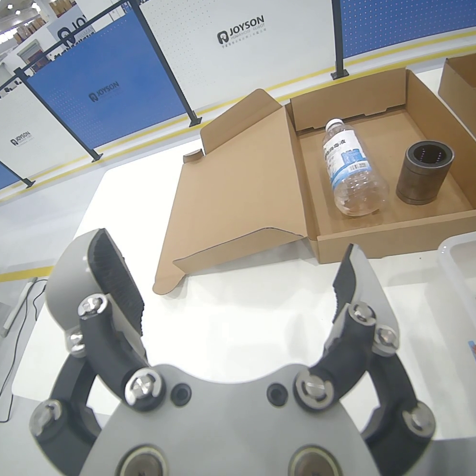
Operator: In the real world, how long is the dark metal cylinder?
A) 8.3cm
B) 27.0cm
C) 18.2cm
D) 12.3cm
Robot: A) 8.3cm
Operator: Give the depth of the plastic bottle relative to the camera.
A) 107.7cm
B) 30.1cm
C) 56.9cm
Robot: B) 30.1cm
Operator: Determine the physical width of the dark metal cylinder.
A) 5.2cm
B) 2.2cm
C) 3.4cm
Robot: A) 5.2cm
